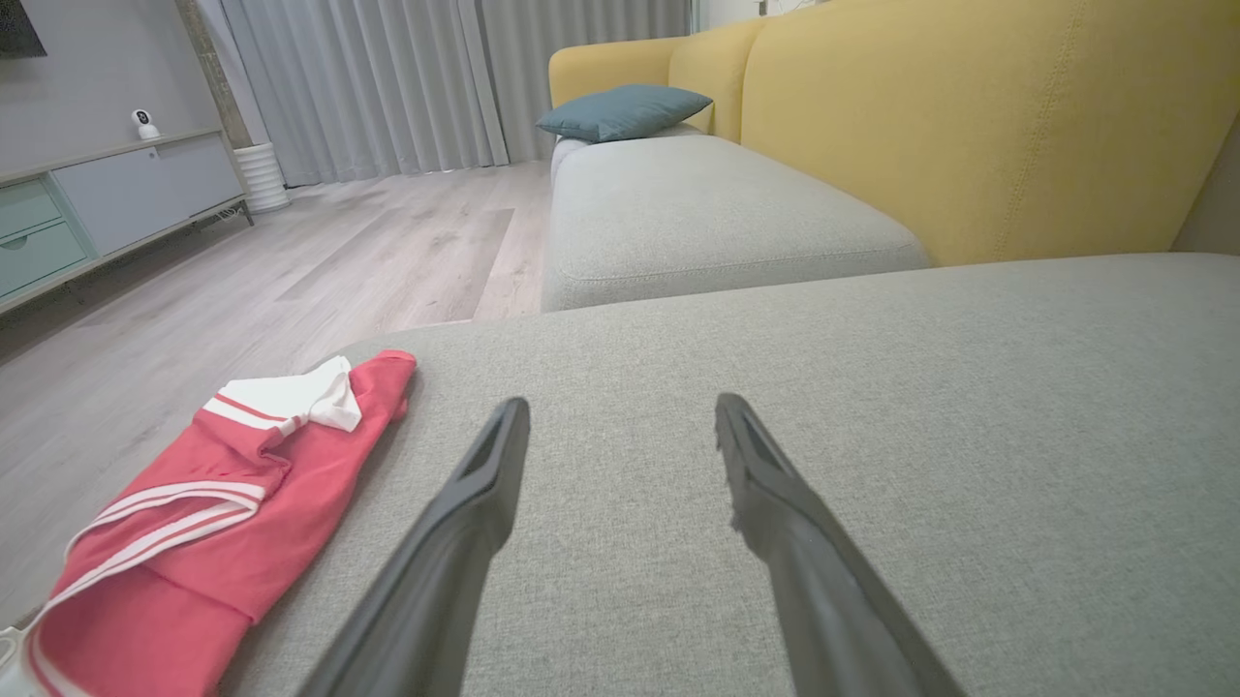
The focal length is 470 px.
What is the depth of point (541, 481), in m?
0.271
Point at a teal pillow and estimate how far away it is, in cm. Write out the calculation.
Position in the image: (620, 111)
Edges: (536, 123), (711, 102)
Span in pixels = √((711 - 536)² + (123 - 102)²) = 176 px
Physical span ≈ 65.5 cm
Depth = focal length × physical span / span in pixels = 470 × 65.5 / 176 = 174.9 cm
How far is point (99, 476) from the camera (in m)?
0.883
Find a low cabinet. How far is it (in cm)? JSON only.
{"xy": [108, 204], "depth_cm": 171.7}
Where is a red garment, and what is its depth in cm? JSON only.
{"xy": [214, 514], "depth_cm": 22.5}
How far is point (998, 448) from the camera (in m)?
0.256
